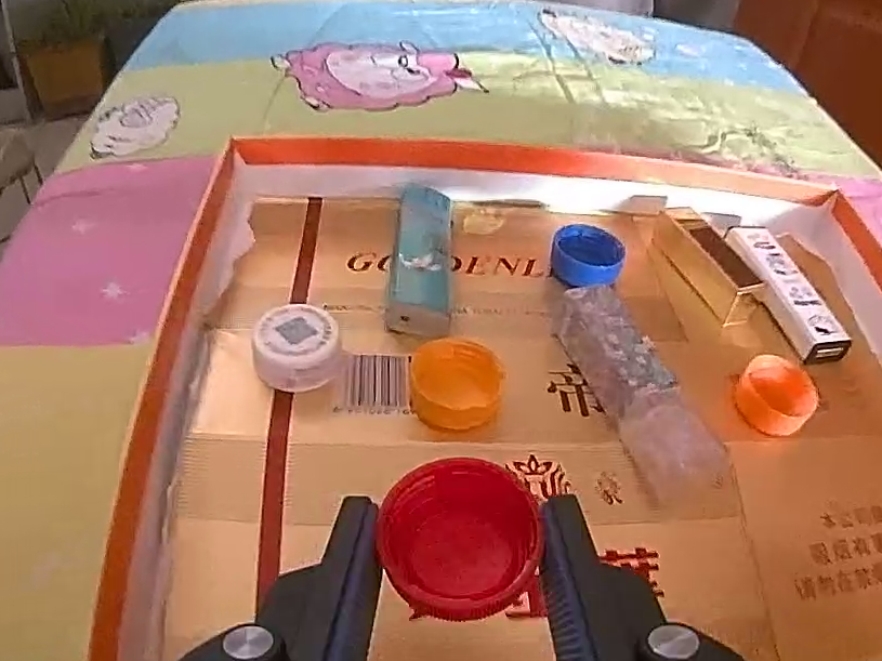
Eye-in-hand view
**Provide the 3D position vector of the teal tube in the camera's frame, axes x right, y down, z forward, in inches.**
(-0.7, -1.2, 9.6)

